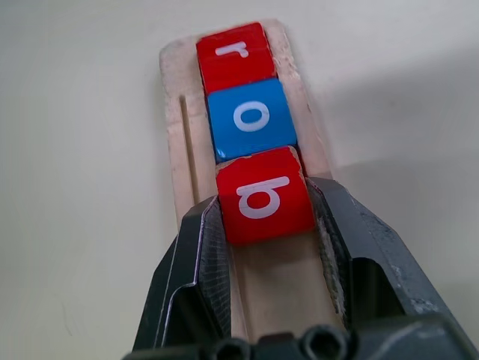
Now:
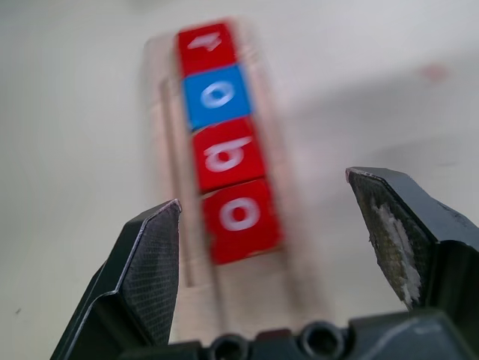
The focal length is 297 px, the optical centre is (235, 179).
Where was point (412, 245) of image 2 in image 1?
on the gripper
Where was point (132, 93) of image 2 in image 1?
[146, 112]
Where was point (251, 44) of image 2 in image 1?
[286, 52]
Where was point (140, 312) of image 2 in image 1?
on the gripper
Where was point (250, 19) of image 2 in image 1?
[283, 22]
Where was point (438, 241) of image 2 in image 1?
on the gripper
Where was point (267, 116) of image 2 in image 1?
[308, 140]
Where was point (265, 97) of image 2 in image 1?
[304, 117]
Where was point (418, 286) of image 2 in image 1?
on the gripper
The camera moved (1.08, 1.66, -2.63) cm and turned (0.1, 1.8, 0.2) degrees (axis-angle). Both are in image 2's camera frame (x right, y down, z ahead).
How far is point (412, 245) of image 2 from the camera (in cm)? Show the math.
Same point in image 1: it moves with the camera, so can't triangulate
Estimated depth ≈ 6.7 cm
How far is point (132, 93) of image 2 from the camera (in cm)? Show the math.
Same point in image 1: (146, 112)
Lens distortion: small
Corrected for the turn = (146, 112) rotated by (-0.1, -1.8, -0.2) degrees = (136, 112)
Parallax in y = 112 - 93 = 19 px
Pixels from centre = 112 - 179 = -67 px
Depth = (focal length × move down - pixels from centre × move ahead) / parallax = (297 × 1.66 - (-67) × (-2.63)) / 19 = (493.02 - 176.21) / 19 = 316.81 / 19 = 16.7 cm
